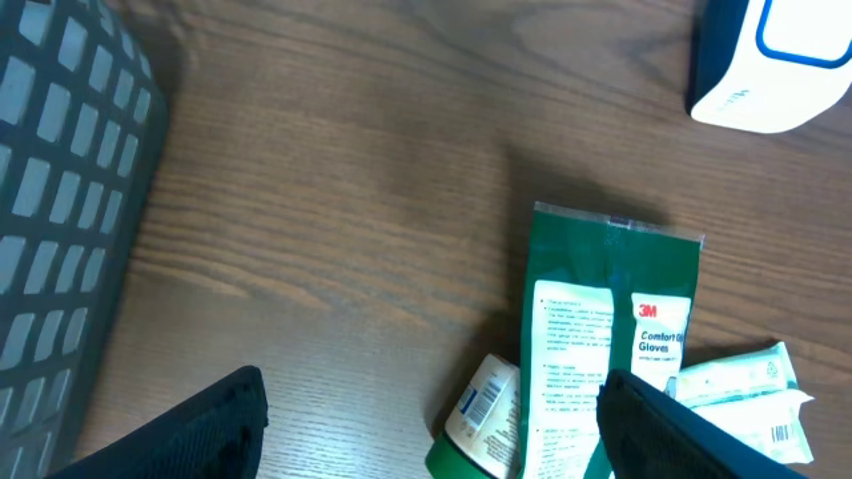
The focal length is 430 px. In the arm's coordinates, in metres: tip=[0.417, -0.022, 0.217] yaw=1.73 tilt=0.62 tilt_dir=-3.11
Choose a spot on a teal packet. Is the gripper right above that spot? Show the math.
Teal packet: at (610, 265)
Going straight down, the gripper lands at: (398, 334)
Error right in the image ≈ 0.125 m
Error up in the image ≈ 0.045 m
Image right, in the arm's axes = (cos(yaw), sin(yaw)) = (cos(1.73), sin(1.73)) = (-0.159, 0.987)
Image up, in the arm's axes = (-sin(yaw), cos(yaw)) = (-0.987, -0.159)
Move = error right * image right + error up * image up = 0.125 * (-0.159, 0.987) + 0.045 * (-0.987, -0.159) = (-0.064, 0.116) m
New position = tip + move = (0.417, -0.022) + (-0.064, 0.116) = (0.353, 0.094) m
Distance to move = sqrt((-0.064)^2 + 0.116^2) = 0.132 m
Lined up (within 0.02 m)? 0.132 >= 0.02, so no
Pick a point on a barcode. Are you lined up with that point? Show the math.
Barcode: at (486, 398)
Going straight down, the gripper lands at: (398, 334)
Error right in the image ≈ 0.053 m
Error up in the image ≈ -0.035 m
Image right, in the arm's axes = (cos(yaw), sin(yaw)) = (cos(1.73), sin(1.73)) = (-0.159, 0.987)
Image up, in the arm's axes = (-sin(yaw), cos(yaw)) = (-0.987, -0.159)
Move = error right * image right + error up * image up = 0.053 * (-0.159, 0.987) + (-0.035) * (-0.987, -0.159) = (0.026, 0.058) m
New position = tip + move = (0.417, -0.022) + (0.026, 0.058) = (0.443, 0.036) m
Distance to move = sqrt(0.026^2 + 0.058^2) = 0.064 m
Lined up (within 0.02 m)? 0.064 >= 0.02, so no
